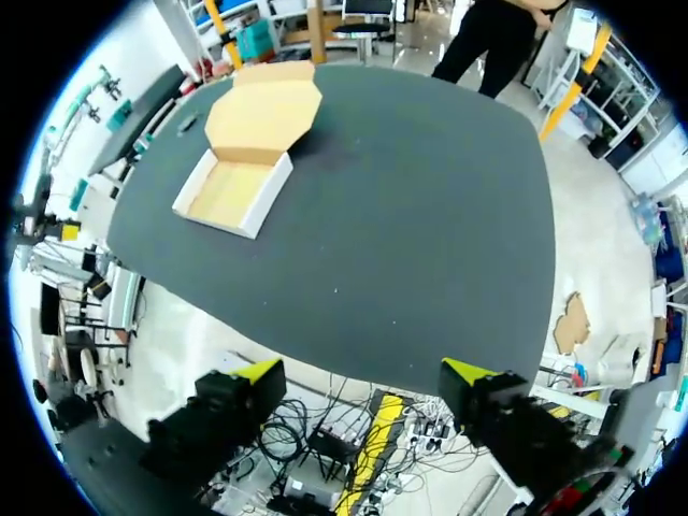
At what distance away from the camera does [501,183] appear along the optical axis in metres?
0.324

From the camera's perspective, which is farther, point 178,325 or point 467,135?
point 178,325

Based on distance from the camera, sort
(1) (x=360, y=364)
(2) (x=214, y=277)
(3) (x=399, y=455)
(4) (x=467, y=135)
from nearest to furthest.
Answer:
(1) (x=360, y=364), (2) (x=214, y=277), (4) (x=467, y=135), (3) (x=399, y=455)

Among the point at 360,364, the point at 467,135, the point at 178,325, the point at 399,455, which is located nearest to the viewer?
the point at 360,364

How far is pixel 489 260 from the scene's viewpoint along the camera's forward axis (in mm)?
296

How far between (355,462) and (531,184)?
1206 millimetres

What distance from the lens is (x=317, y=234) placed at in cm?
31.3

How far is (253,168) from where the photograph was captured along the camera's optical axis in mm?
344

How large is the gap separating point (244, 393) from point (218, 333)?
124.8 centimetres

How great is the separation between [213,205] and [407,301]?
1.219 feet

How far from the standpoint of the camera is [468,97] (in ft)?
1.257

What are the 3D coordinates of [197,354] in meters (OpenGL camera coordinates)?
(-0.959, -0.461, -1.017)

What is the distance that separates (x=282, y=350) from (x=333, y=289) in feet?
0.364

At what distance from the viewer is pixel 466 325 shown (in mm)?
279

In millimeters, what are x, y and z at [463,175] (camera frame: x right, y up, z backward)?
(177, 171, -327)

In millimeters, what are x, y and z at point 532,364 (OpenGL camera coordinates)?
(275, -141, -260)

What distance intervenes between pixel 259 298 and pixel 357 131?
33.4 cm

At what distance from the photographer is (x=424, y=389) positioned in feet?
0.869

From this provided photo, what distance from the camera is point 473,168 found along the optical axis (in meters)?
0.331

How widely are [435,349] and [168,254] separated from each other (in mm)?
502

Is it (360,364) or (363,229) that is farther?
(363,229)

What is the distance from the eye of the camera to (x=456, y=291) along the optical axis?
289mm
